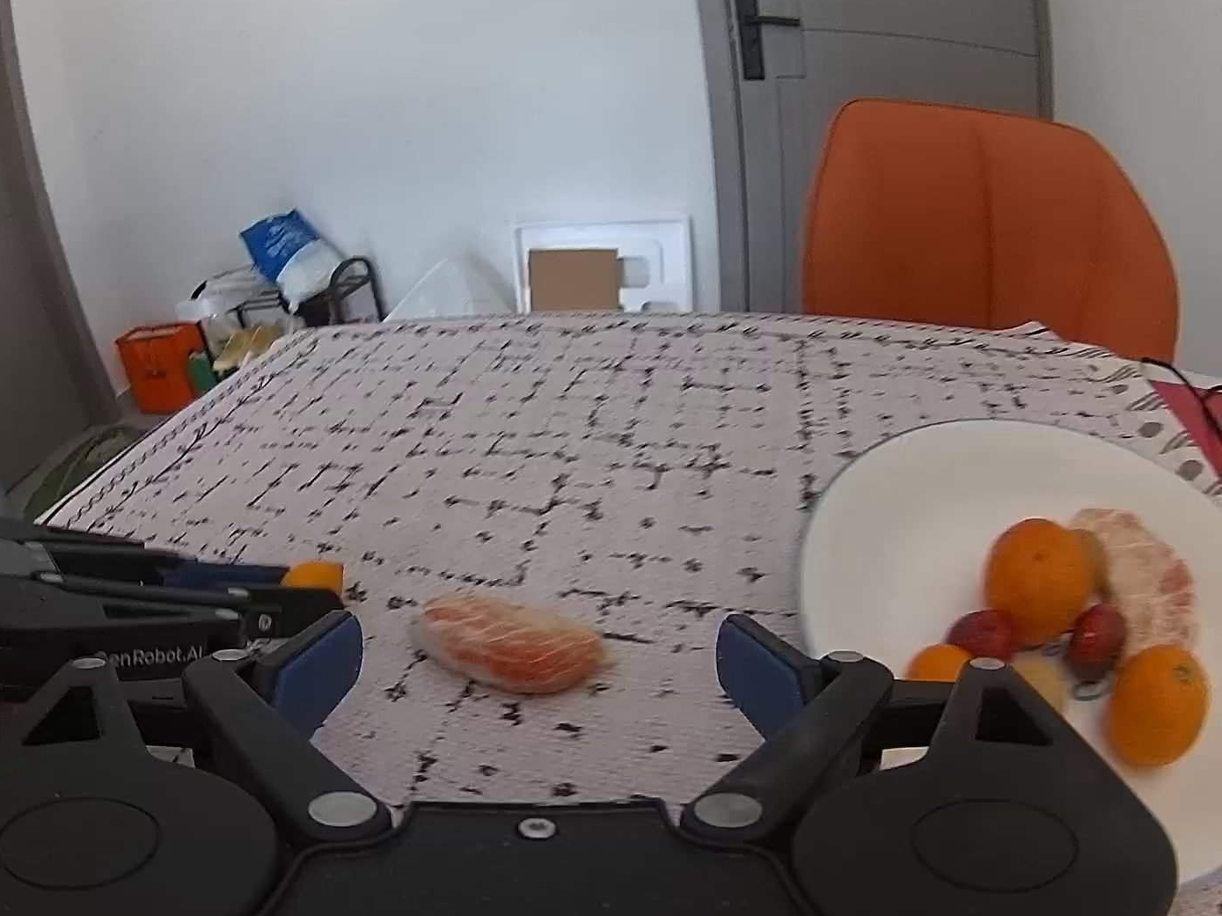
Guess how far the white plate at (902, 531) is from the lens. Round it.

21 cm

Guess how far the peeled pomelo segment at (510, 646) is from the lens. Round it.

20 cm

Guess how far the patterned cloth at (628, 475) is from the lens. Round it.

29 cm

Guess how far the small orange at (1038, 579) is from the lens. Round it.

16 cm

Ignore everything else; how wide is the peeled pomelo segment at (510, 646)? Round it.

3 cm

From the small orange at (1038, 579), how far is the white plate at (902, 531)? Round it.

6 cm

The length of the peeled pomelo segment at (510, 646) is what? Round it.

6 cm

